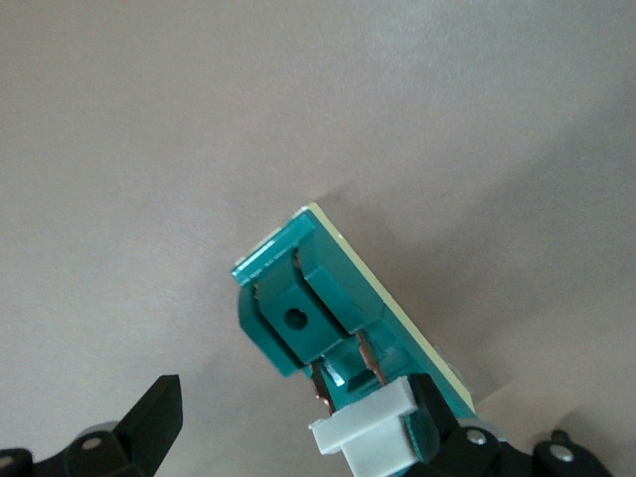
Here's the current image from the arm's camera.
- the spot at (237, 149) distance from viewpoint: 18 centimetres
- the spot at (542, 278) distance from viewpoint: 17 centimetres
- the spot at (287, 173) distance from viewpoint: 18 centimetres
- the spot at (83, 309) distance from viewpoint: 21 centimetres
- the spot at (296, 455) distance from viewpoint: 21 centimetres
